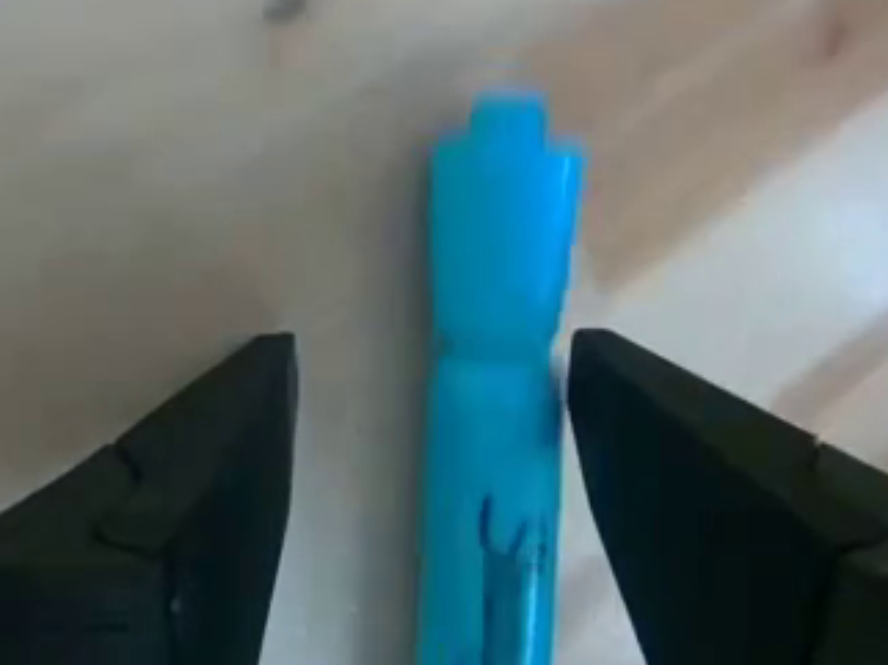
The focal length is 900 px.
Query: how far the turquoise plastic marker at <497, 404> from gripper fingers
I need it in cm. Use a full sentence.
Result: The turquoise plastic marker at <497, 404> lies roughly 1.5 cm from the fingertips.
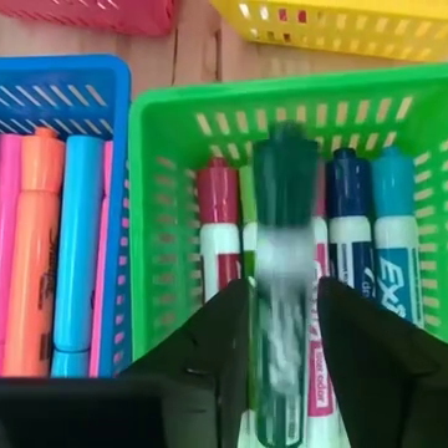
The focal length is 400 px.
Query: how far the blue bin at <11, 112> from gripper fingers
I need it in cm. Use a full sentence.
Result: The blue bin at <11, 112> lies roughly 14.0 cm from the fingertips.
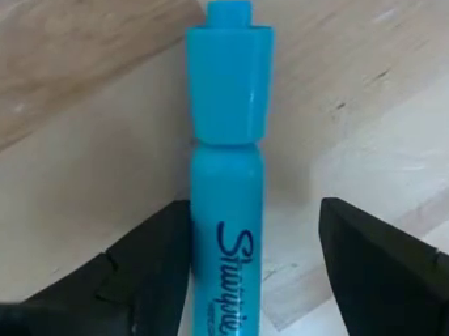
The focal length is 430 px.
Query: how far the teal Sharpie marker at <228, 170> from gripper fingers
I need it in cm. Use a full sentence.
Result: The teal Sharpie marker at <228, 170> lies roughly 2.7 cm from the fingertips.
